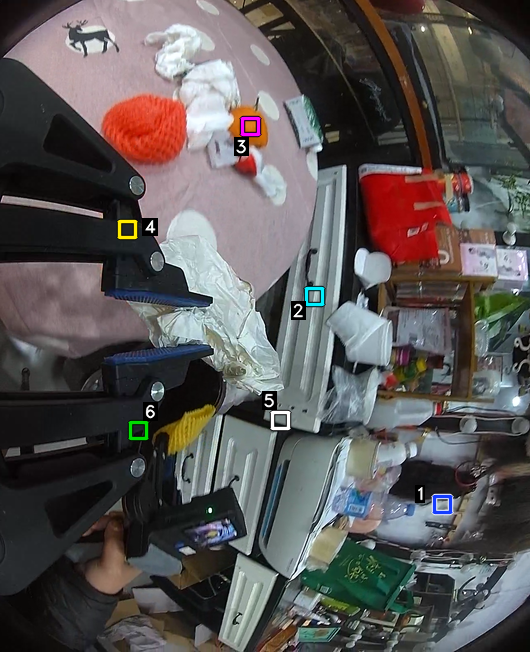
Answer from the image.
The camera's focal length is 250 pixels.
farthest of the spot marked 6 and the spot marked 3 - The spot marked 3.
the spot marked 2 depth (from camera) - 23 inches.
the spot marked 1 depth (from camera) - 21 inches.
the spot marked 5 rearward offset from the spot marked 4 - 19 inches.
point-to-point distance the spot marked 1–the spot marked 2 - 34 inches.
